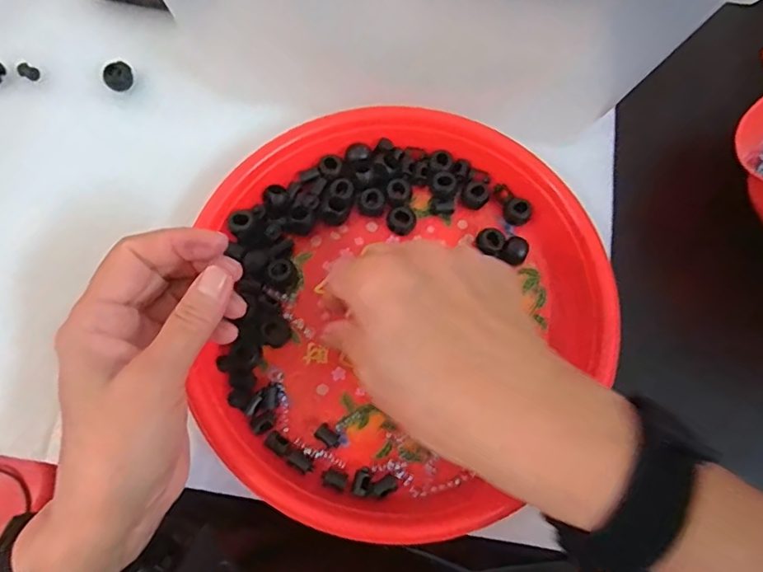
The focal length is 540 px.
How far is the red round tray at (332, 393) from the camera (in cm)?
31.2
